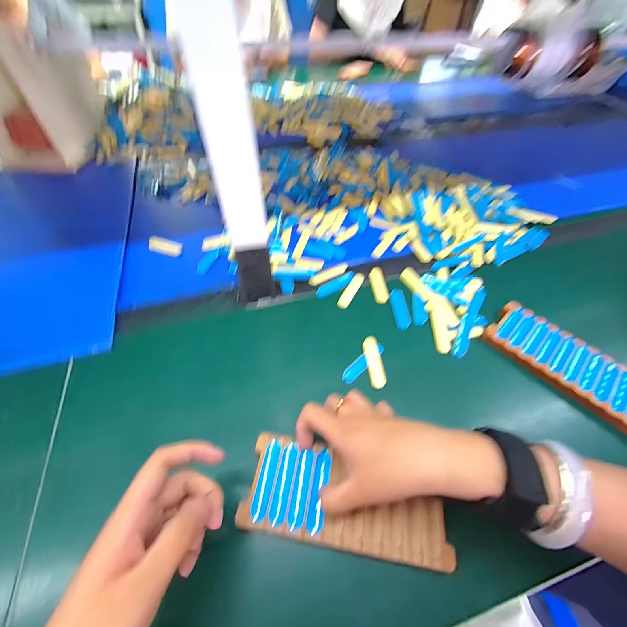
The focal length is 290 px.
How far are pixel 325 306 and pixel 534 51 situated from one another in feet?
2.702

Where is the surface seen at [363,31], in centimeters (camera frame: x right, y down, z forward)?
(23.2, -129.1, 136.0)

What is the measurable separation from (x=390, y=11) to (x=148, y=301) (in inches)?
70.19

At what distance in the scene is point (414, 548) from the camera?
22.7cm

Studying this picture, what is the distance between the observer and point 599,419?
310 millimetres

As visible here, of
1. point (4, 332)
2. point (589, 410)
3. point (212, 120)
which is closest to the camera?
point (212, 120)

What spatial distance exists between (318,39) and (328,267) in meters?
1.506

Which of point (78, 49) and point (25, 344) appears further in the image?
point (78, 49)

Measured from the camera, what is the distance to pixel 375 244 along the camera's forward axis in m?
0.485

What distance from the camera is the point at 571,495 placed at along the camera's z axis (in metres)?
0.172

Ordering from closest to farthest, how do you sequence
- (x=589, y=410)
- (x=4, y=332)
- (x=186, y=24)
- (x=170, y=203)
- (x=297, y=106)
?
(x=186, y=24), (x=589, y=410), (x=170, y=203), (x=4, y=332), (x=297, y=106)

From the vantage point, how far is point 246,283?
14.50 inches

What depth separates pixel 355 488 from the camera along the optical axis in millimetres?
207

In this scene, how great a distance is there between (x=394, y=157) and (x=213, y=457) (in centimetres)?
67.6

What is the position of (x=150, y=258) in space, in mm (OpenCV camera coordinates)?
(-258, -88, 468)

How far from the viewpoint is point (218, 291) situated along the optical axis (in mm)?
413

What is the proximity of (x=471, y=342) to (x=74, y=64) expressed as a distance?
1.044m

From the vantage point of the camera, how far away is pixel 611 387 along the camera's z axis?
315 millimetres

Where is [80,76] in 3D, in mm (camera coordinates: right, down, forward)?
(-563, -574, 725)

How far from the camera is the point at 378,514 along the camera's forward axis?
24.0 cm

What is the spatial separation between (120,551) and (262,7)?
1774 mm

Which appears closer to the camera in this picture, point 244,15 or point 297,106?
point 297,106

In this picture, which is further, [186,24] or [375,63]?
[375,63]
